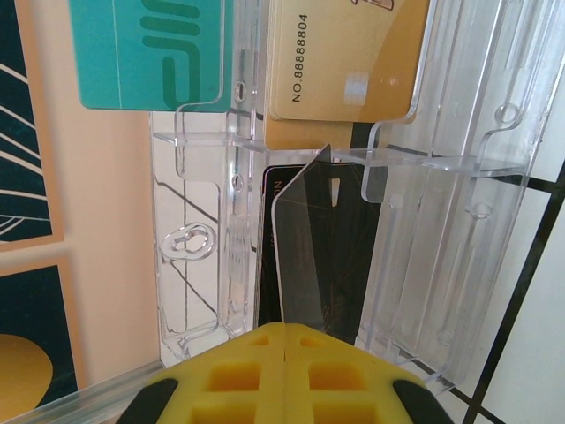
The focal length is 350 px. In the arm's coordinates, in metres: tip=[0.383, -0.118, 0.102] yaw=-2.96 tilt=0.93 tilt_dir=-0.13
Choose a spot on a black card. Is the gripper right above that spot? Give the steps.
Black card: pixel (275, 190)
Where the gripper would land: (452, 266)
Gap right in the image ~ -0.029 m
Gap up in the image ~ 0.036 m
Image right, in the arm's axes = (cos(yaw), sin(yaw)) = (cos(-2.96), sin(-2.96)) = (-0.984, -0.181)
Image up, in the arm's axes = (-sin(yaw), cos(yaw)) = (0.181, -0.984)
Move = gap right * image right + gap up * image up = -0.029 * (-0.984, -0.181) + 0.036 * (0.181, -0.984) = (0.035, -0.030) m
Goal = tip + move = (0.383, -0.118) + (0.035, -0.030) = (0.418, -0.148) m
Length of the move = sqrt(0.035**2 + (-0.030)**2) = 0.046 m
Lined up (within 0.02 m)? 0.046 >= 0.02, so no
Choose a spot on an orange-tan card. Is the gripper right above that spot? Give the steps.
Orange-tan card: pixel (344, 62)
Where the gripper would land: (452, 266)
Gap right in the image ~ -0.015 m
Gap up in the image ~ 0.077 m
Image right, in the arm's axes = (cos(yaw), sin(yaw)) = (cos(-2.96), sin(-2.96)) = (-0.984, -0.181)
Image up, in the arm's axes = (-sin(yaw), cos(yaw)) = (0.181, -0.984)
Move = gap right * image right + gap up * image up = -0.015 * (-0.984, -0.181) + 0.077 * (0.181, -0.984) = (0.029, -0.073) m
Goal = tip + move = (0.383, -0.118) + (0.029, -0.073) = (0.412, -0.191) m
Length of the move = sqrt(0.029**2 + (-0.073)**2) = 0.079 m
Lined up (within 0.02 m)? 0.079 >= 0.02, so no
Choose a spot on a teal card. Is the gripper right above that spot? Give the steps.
Teal card: pixel (150, 53)
Where the gripper would land: (452, 266)
Gap right in the image ~ -0.068 m
Gap up in the image ~ 0.084 m
Image right, in the arm's axes = (cos(yaw), sin(yaw)) = (cos(-2.96), sin(-2.96)) = (-0.984, -0.181)
Image up, in the arm's axes = (-sin(yaw), cos(yaw)) = (0.181, -0.984)
Move = gap right * image right + gap up * image up = -0.068 * (-0.984, -0.181) + 0.084 * (0.181, -0.984) = (0.082, -0.070) m
Goal = tip + move = (0.383, -0.118) + (0.082, -0.070) = (0.465, -0.188) m
Length of the move = sqrt(0.082**2 + (-0.070)**2) = 0.108 m
Lined up (within 0.02 m)? 0.108 >= 0.02, so no
